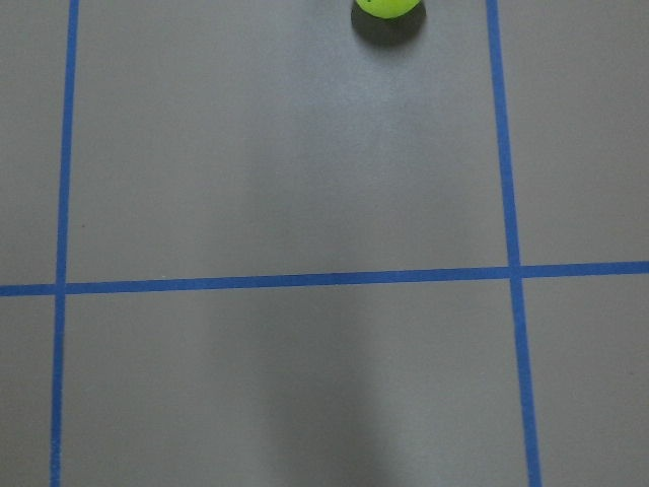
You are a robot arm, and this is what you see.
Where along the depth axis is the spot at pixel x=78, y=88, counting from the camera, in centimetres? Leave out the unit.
45.0
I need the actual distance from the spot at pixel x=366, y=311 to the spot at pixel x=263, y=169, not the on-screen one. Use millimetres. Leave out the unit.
155
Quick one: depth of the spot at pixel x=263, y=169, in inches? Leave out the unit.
16.5
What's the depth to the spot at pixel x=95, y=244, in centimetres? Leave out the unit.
42.9
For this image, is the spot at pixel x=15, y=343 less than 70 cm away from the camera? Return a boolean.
True
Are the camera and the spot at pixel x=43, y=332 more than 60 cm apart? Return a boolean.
False
